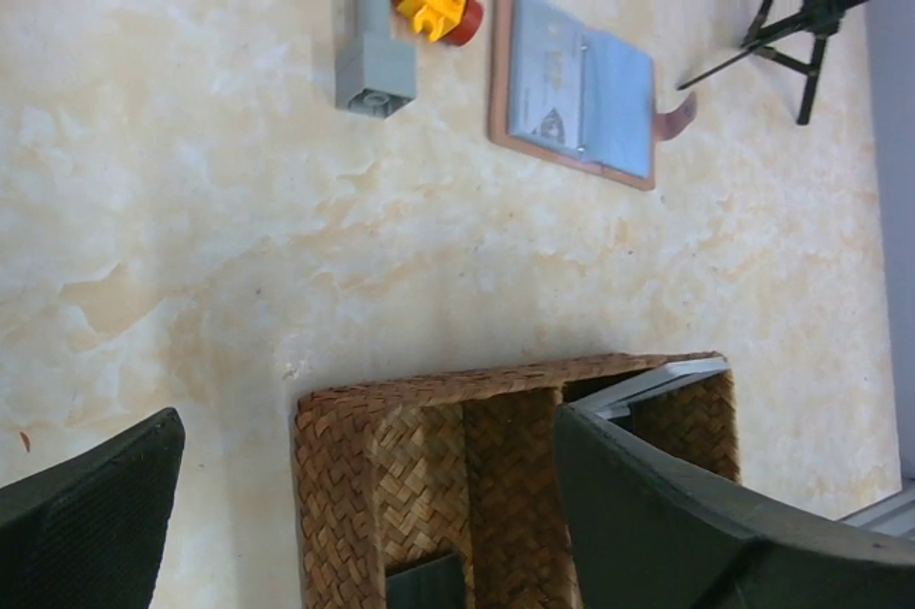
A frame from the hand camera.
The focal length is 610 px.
The approach depth from the fingertips to the woven basket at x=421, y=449 is about 9.9 cm.
The lateral shift required before the jaws line up with the woven basket is 2.9 cm right.
